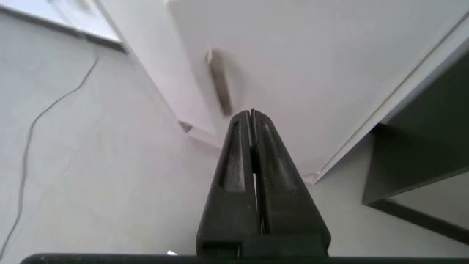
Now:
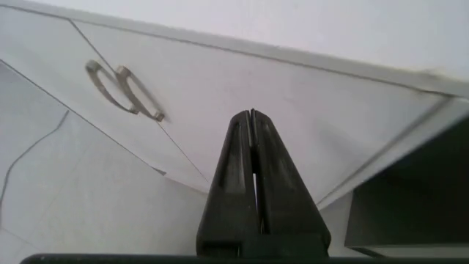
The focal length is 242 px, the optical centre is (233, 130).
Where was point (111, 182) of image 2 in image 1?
[134, 139]
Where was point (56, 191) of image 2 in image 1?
[80, 145]
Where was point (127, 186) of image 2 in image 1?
[150, 142]
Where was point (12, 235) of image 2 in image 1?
[39, 183]
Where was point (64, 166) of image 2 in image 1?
[87, 122]
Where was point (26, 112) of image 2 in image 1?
[48, 70]
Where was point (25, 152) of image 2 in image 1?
[48, 108]
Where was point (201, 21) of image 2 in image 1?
out of view
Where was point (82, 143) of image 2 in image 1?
[105, 101]
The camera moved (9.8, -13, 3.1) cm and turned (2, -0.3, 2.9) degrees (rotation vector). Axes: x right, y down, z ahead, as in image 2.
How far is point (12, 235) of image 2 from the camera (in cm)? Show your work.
Match in image 1: (39, 183)
Lens distortion: small
With the camera's turn undone = (39, 183) rotated by (-2, 0.3, -2.9) degrees = (42, 201)
Shift in y = 201 − 235 = -34 px
Pixels from centre = 201 − 130 = 71 px
Depth = (focal length × move down − pixels from centre × move ahead) / shift = (242 × (-13) − 71 × 3.1) / (-34) = (-3146 − 220.1) / (-34) = -3366.1 / (-34) = 99.0 cm
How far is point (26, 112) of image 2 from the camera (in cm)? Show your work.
Match in image 1: (48, 70)
Lens distortion: small
With the camera's turn undone = (48, 70) rotated by (-2, 0.3, -2.9) degrees = (49, 88)
Shift in y = 88 − 112 = -24 px
Pixels from centre = 88 − 130 = -42 px
Depth = (focal length × move down − pixels from centre × move ahead) / shift = (242 × (-13) − (-42) × 3.1) / (-24) = (-3146 − (-130.2)) / (-24) = -3015.8 / (-24) = 125.7 cm
